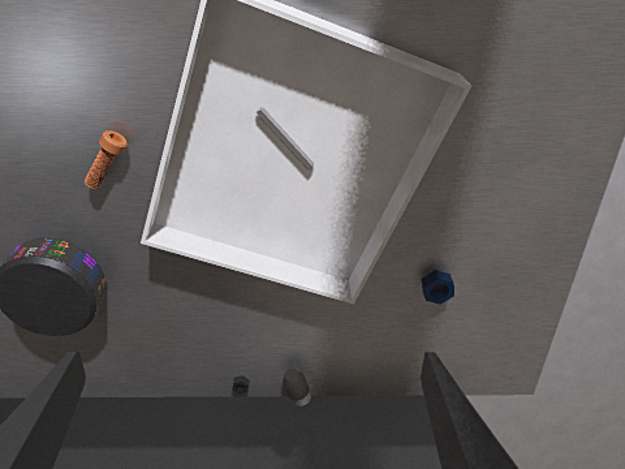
At what distance from the camera does the nut at (x=438, y=293) appear? Reply in plain English.
=> Around 47.6 centimeters.
Depth check: is the plug at (x=297, y=387) in front of the tray at (x=332, y=120) from the camera's point of view?
=> no
distance from camera to the bolt at (x=104, y=158)? Reply in plain English.
=> 38.5 centimeters, roughly.
Give the depth of point (x=472, y=94) relative to the camera. Reply in plain English.
=> Its depth is about 38.6 centimeters.
How far does the camera sit from the can at (x=50, y=287)? Reply in plain English.
=> 42.1 centimeters or so.
